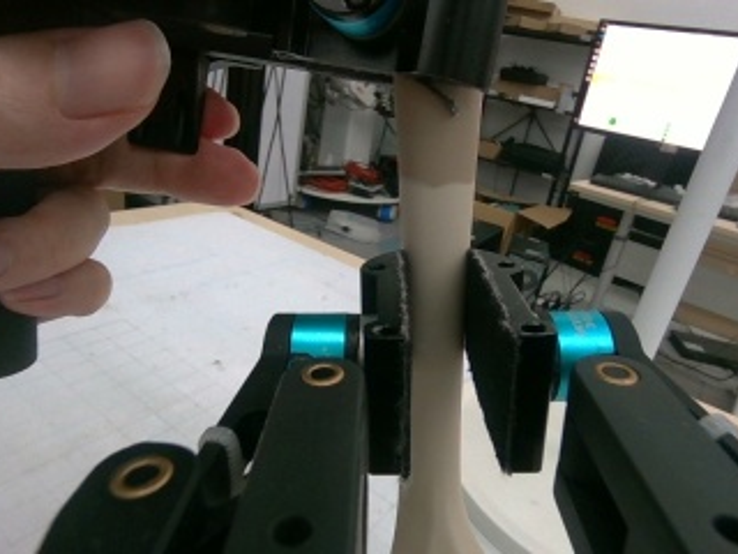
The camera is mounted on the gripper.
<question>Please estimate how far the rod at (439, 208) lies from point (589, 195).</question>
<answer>As the crow flies, the rod at (439, 208) to point (589, 195) is 1.59 metres.</answer>
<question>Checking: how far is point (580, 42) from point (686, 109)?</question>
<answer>The direct distance between point (580, 42) and point (686, 109) works out to 1.60 metres.</answer>
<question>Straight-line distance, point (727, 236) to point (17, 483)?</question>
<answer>In the real scene, point (727, 236) and point (17, 483) are separated by 1.52 metres, point to point.</answer>
